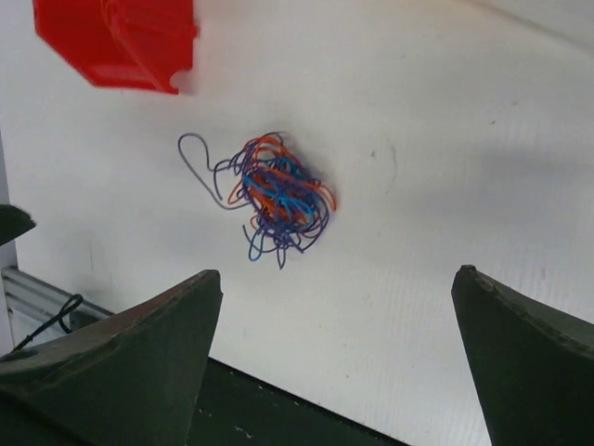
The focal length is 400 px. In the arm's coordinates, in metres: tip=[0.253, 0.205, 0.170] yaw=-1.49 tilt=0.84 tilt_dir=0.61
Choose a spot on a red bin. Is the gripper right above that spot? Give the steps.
Red bin: at (124, 39)
Going straight down, the gripper lands at: (445, 209)
Offset right in the image: about -0.230 m
Offset up in the image: about 0.126 m
Image right, in the arm's axes = (cos(yaw), sin(yaw)) = (cos(-1.49), sin(-1.49)) = (0.081, -0.997)
Image up, in the arm's axes = (-sin(yaw), cos(yaw)) = (0.997, 0.081)
Move = offset right * image right + offset up * image up = -0.230 * (0.081, -0.997) + 0.126 * (0.997, 0.081) = (0.107, 0.240) m
New position = tip + move = (0.253, 0.205) + (0.107, 0.240) = (0.360, 0.445) m
Distance to move = sqrt(0.107^2 + 0.240^2) = 0.263 m
Lined up (within 0.02 m)? 0.263 >= 0.02, so no
